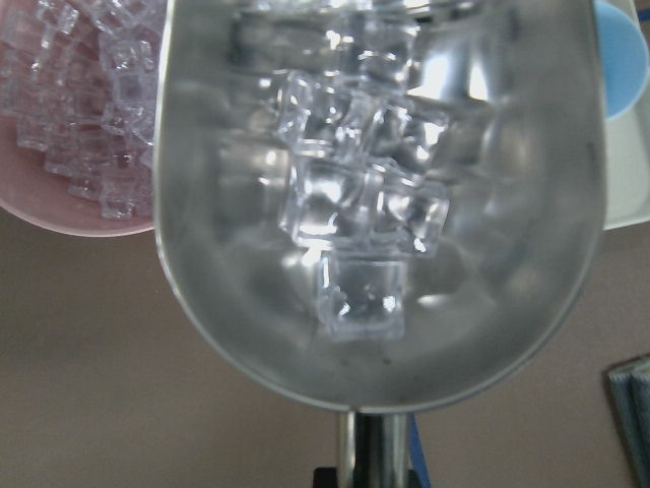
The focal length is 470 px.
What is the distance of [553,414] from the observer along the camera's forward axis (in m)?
0.345

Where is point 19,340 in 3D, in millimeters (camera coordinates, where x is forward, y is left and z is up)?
(350, 229, -73)

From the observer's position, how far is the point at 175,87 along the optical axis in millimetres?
143

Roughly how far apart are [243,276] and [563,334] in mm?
296

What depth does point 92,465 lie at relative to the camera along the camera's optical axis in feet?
1.130

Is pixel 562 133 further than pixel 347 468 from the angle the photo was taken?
Yes

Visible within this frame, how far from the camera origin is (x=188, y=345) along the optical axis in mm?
350

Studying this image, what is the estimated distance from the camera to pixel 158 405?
34.7cm

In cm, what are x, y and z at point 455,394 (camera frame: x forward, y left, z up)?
(11.4, -3.1, -3.7)

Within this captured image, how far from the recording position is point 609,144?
13.96 inches

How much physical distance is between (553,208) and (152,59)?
10.28 inches

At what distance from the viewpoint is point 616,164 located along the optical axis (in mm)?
353

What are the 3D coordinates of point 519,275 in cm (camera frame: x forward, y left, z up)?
(13.9, -5.7, -1.0)

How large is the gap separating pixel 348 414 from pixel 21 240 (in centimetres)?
34.0

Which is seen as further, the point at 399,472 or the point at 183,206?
the point at 183,206

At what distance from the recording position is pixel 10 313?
351 millimetres

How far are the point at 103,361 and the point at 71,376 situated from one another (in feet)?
0.085

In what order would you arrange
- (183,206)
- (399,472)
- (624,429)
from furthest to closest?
(624,429) > (183,206) > (399,472)

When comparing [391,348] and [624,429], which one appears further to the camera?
[624,429]

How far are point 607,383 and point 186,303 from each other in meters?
0.340

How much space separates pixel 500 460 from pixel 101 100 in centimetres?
37.2

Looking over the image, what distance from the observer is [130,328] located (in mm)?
350

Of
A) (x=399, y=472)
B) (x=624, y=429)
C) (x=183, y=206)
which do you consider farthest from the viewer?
(x=624, y=429)
